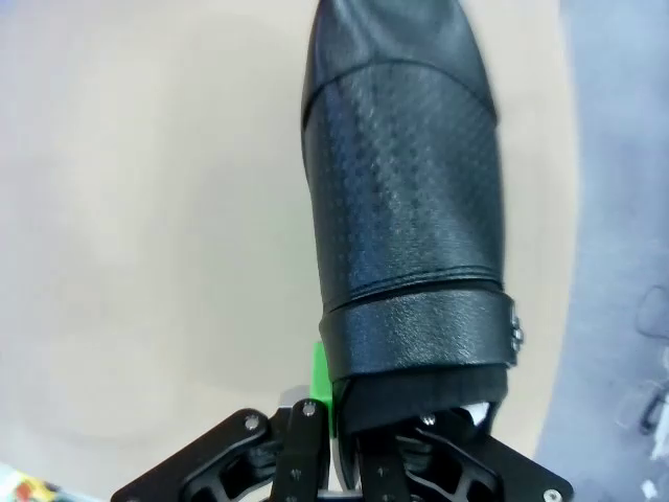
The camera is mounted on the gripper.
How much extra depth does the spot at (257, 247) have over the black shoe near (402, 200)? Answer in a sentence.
It's 15.9 cm farther away.

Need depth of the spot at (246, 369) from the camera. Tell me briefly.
Close to 29.2 cm.

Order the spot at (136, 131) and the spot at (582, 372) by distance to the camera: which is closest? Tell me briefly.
The spot at (136, 131), I think.

